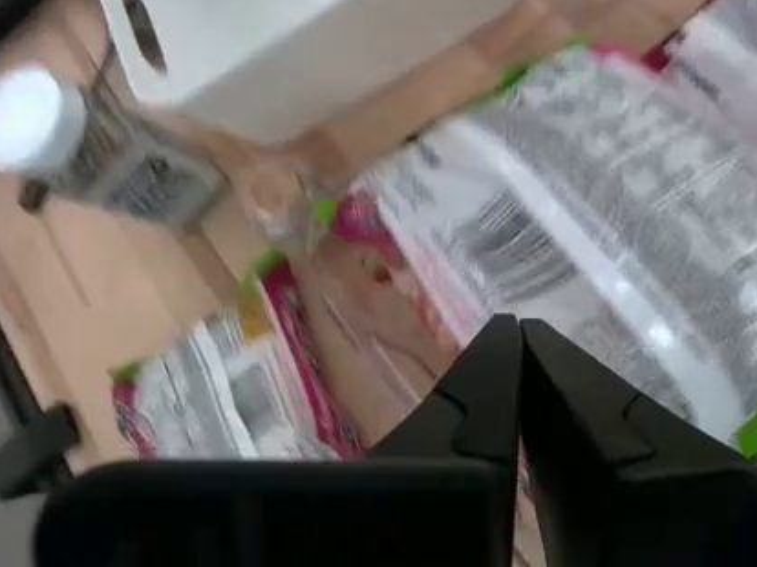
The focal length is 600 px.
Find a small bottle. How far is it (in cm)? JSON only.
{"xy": [59, 136], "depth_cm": 24.1}
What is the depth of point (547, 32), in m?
0.305
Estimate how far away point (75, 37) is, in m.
0.391
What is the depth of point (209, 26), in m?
0.345
